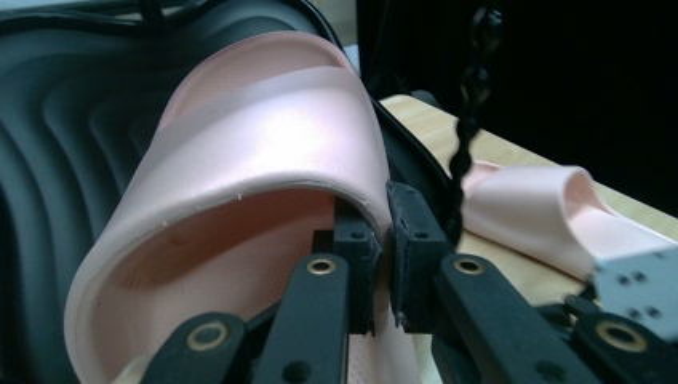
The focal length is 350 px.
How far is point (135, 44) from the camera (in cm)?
27.2
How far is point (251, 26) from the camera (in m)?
0.303
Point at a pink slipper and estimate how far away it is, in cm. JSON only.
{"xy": [533, 208], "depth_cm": 33.3}
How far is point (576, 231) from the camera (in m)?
0.339
